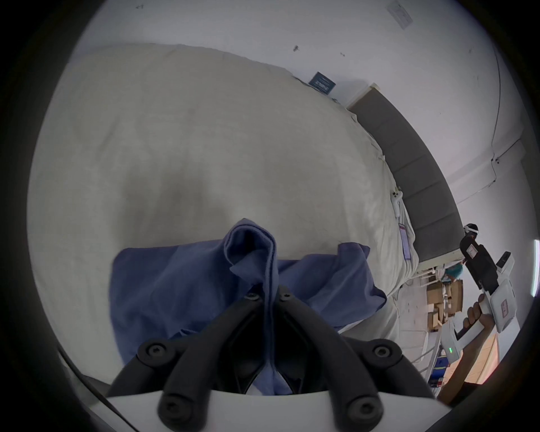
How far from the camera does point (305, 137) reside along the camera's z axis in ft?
1.286

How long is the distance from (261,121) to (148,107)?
249mm

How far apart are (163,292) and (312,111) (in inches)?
26.00

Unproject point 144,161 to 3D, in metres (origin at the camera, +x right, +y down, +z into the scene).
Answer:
(-0.178, -0.077, 0.171)

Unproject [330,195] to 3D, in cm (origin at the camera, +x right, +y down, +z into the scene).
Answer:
(14.0, -4.9, 35.2)

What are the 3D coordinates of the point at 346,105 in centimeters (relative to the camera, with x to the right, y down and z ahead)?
(58.9, -86.4, 95.8)

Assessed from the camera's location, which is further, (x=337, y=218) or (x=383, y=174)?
(x=383, y=174)

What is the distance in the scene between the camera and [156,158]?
7.16 inches

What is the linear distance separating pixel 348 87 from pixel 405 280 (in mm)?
1263

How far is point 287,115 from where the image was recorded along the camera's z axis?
39.6 centimetres

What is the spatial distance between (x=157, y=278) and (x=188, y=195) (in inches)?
4.35

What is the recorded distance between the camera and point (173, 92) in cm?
23.2

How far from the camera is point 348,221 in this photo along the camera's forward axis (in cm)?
35.6

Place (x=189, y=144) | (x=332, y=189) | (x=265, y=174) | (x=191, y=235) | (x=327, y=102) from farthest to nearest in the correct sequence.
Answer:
(x=327, y=102) > (x=332, y=189) > (x=265, y=174) > (x=189, y=144) > (x=191, y=235)

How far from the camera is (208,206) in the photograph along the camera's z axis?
0.665 feet

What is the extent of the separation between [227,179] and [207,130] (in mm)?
108

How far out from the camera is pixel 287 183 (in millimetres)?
292

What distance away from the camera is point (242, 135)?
0.280 metres

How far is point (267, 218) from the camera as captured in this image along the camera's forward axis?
0.244 m

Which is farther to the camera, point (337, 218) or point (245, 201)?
point (337, 218)

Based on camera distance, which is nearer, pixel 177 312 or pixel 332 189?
pixel 177 312

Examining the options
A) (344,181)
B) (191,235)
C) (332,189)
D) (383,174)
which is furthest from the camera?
(383,174)

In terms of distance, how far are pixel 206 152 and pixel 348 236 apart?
0.338m
